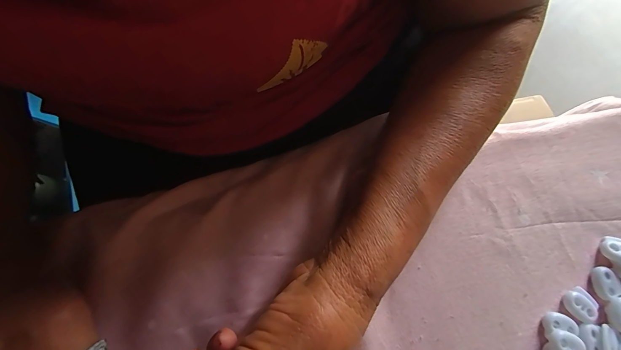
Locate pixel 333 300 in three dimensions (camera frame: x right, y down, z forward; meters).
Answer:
(0.011, 0.059, 0.140)

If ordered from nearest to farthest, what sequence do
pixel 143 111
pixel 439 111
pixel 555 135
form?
pixel 439 111
pixel 143 111
pixel 555 135

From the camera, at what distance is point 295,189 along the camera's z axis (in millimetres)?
216

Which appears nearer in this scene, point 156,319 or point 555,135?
point 156,319

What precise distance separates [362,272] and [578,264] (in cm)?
18.1

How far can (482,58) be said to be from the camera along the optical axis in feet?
0.597

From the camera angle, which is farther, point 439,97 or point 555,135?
point 555,135

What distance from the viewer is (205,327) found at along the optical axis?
19.6 cm

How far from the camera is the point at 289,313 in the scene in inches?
5.47

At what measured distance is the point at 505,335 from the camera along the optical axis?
7.89 inches

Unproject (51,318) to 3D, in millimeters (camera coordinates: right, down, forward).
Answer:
(-122, 68, 139)

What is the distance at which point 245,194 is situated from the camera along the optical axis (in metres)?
0.217

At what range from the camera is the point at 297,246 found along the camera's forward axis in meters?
0.209

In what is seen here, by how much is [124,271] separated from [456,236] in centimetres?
23.2

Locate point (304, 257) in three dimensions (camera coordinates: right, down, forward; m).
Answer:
(-0.004, 0.057, 0.207)

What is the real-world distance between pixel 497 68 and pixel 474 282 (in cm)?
14.3

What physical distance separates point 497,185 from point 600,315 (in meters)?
0.106

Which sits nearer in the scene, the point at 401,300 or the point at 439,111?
the point at 439,111

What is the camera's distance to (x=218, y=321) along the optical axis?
0.196 m

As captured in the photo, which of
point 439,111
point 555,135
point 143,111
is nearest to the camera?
point 439,111

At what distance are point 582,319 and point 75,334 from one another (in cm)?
30.3

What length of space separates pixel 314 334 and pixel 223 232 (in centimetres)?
10.3

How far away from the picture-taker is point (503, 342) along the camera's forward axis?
0.655 feet
